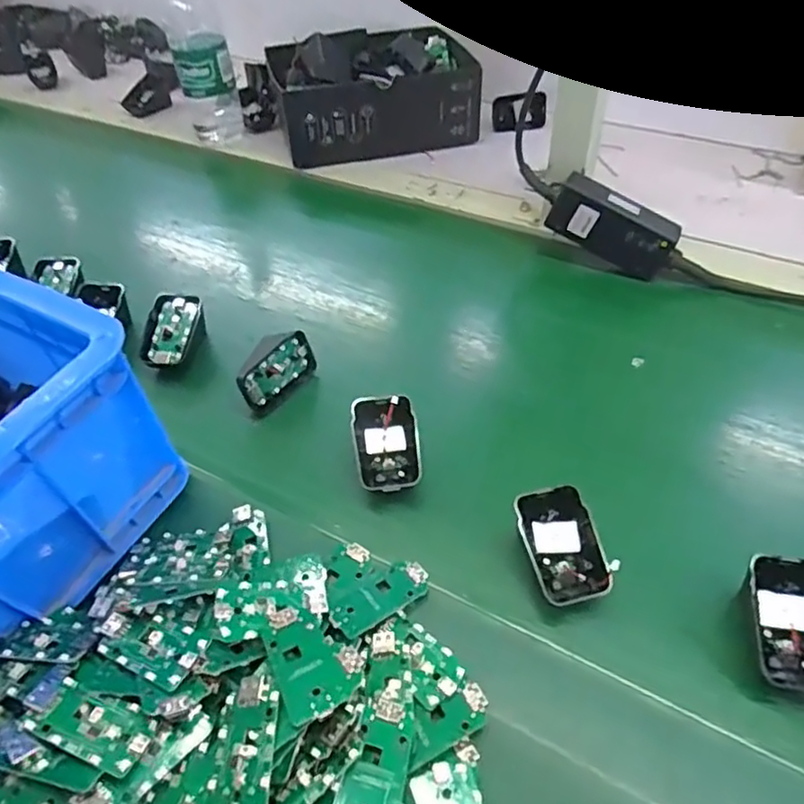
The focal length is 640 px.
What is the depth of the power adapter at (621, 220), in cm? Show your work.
Edges: (553, 201), (668, 262)
Actual size ≈ 12.1 cm
Size in pixels = √((668 − 553)² + (262 − 201)²) = 130 px
Distance = focal length × actual size / size in pixels = 640 × 12.1 / 130 = 59.6 cm
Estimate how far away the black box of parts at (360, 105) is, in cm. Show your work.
Edges: (277, 105), (482, 77)
Actual size ≈ 26.2 cm
Size in pixels = √((482 − 277)² + (105 − 77)²) = 207 px
Distance = focal length × actual size / size in pixels = 640 × 26.2 / 207 = 81.0 cm
